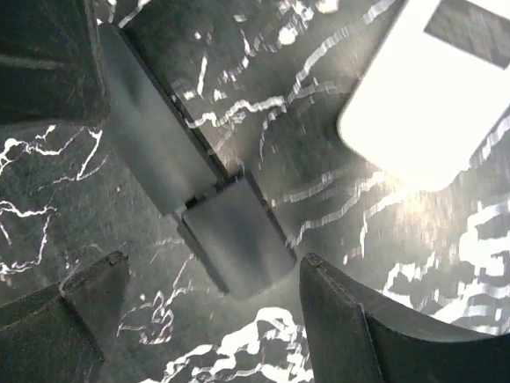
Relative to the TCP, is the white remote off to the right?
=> Yes.
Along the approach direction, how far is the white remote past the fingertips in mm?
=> 59 mm.
